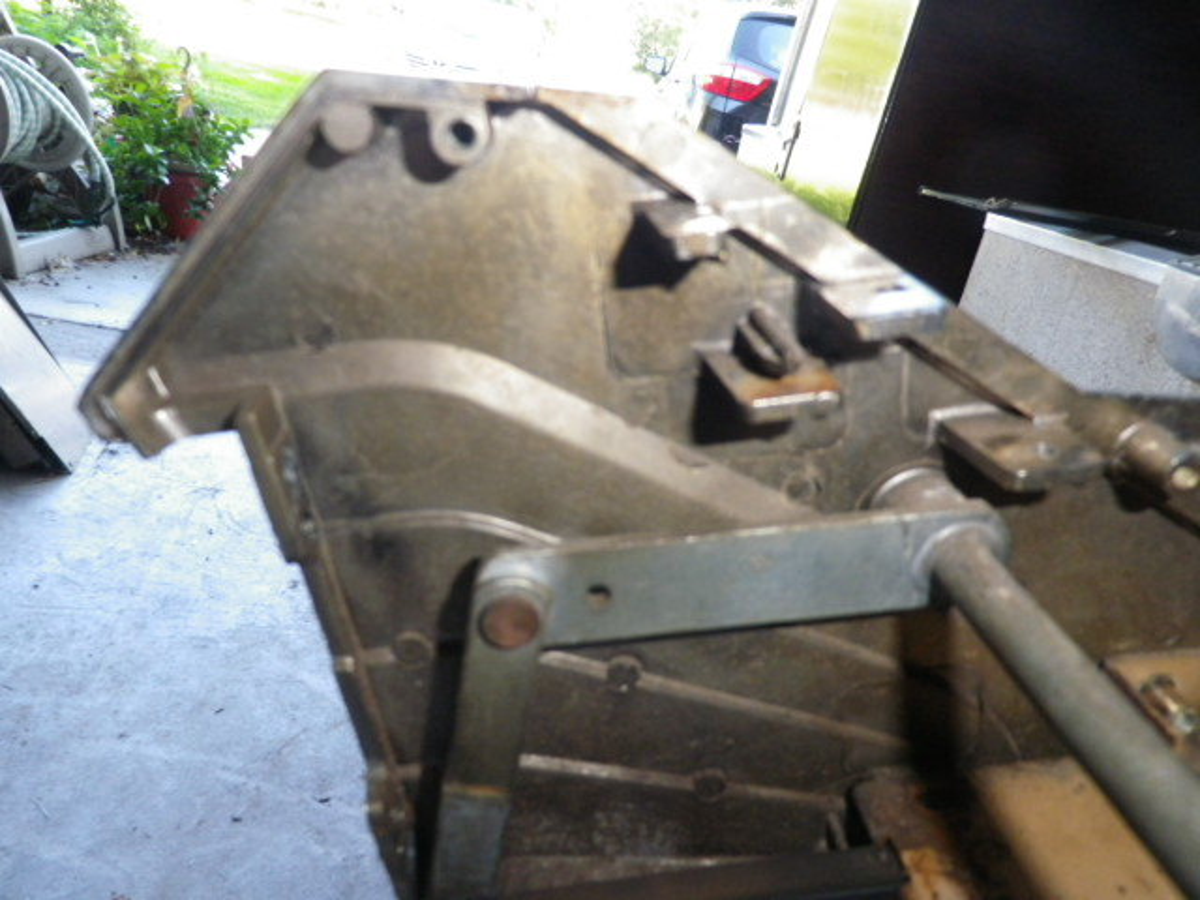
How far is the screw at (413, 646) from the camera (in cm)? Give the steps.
Edge pixels: (392, 649), (433, 649)
Actual size ~ 2.2 cm
Size in pixels = 433 - 392 = 41 px
Focal length ~ 870 px
Distance = focal length * actual size / size in pixels = 870 * 2.2 / 41 = 46.7 cm
